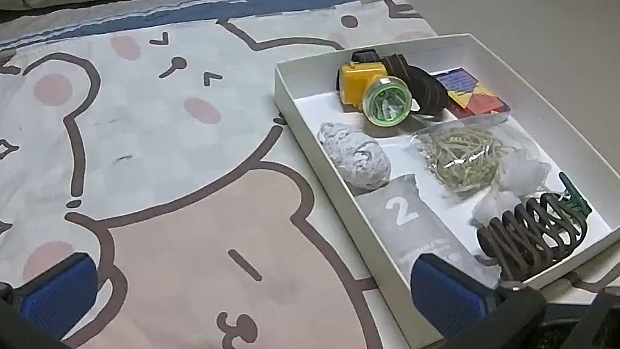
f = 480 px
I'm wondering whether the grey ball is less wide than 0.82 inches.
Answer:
no
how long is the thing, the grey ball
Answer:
2.8 inches
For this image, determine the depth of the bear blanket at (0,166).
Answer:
16.9 inches
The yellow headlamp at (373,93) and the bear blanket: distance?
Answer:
14.9 inches
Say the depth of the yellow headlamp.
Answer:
17.7 inches
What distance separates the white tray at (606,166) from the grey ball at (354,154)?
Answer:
10.5 inches
